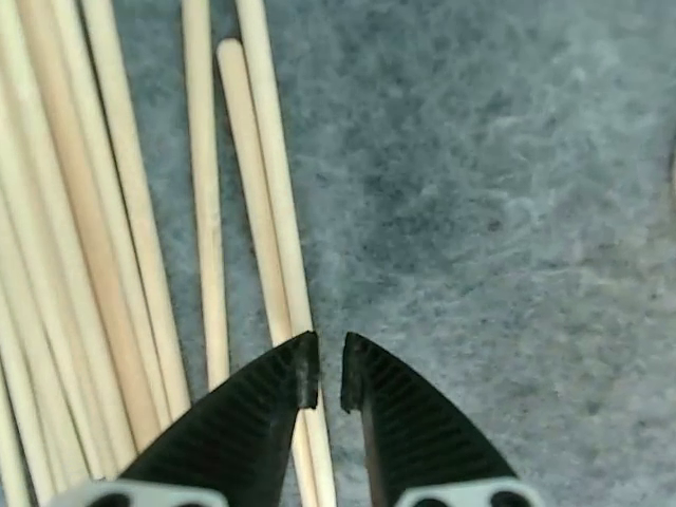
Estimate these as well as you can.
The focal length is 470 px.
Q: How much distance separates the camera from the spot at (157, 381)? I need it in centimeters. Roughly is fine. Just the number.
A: 13
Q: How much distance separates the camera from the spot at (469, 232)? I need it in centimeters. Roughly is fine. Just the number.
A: 12
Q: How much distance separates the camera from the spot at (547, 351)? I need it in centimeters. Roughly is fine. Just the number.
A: 13
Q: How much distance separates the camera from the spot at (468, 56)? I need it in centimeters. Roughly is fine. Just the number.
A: 11
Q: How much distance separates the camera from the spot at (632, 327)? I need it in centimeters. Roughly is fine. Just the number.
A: 13
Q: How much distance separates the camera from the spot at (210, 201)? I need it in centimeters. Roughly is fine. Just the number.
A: 12
